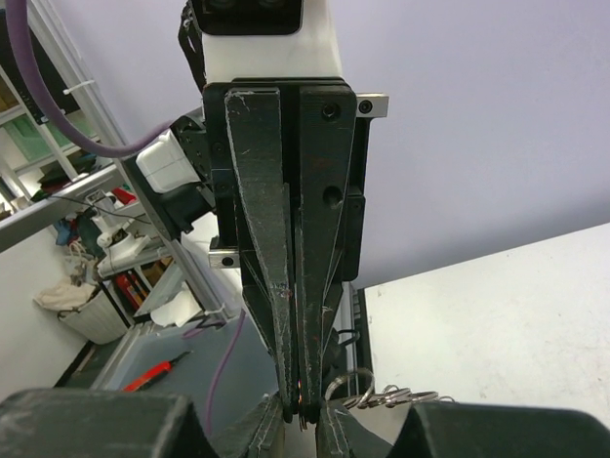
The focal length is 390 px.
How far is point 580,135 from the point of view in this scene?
63.4cm

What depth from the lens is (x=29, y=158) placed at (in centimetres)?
268.2

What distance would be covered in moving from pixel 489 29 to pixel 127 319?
2596 mm

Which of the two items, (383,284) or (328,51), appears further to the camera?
(383,284)

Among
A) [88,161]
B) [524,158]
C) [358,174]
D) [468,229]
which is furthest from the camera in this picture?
[88,161]

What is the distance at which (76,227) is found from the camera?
8.853 ft

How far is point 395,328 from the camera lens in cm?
63.3

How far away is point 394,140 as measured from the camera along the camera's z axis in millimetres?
666

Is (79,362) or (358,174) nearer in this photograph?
(358,174)

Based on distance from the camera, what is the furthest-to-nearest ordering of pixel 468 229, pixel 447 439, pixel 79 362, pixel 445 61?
pixel 79 362 → pixel 468 229 → pixel 445 61 → pixel 447 439

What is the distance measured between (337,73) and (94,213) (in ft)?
2.77

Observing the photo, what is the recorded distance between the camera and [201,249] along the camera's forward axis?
533 millimetres

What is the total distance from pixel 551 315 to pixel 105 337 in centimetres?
274.1

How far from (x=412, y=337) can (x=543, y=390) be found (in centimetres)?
19.0

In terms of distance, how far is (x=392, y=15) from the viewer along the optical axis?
57.0 centimetres

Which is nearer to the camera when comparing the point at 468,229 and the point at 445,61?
the point at 445,61

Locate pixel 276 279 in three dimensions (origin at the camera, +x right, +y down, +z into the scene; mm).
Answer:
(-10, 18, 135)

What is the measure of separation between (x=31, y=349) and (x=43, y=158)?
4.263 feet

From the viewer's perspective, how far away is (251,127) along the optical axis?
142 millimetres

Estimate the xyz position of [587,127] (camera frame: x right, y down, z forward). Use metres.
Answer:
(0.464, -0.167, 0.627)

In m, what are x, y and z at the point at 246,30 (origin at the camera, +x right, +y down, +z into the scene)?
(-0.023, -0.076, 0.147)

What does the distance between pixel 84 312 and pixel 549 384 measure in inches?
105.74

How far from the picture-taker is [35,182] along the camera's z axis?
274.9cm
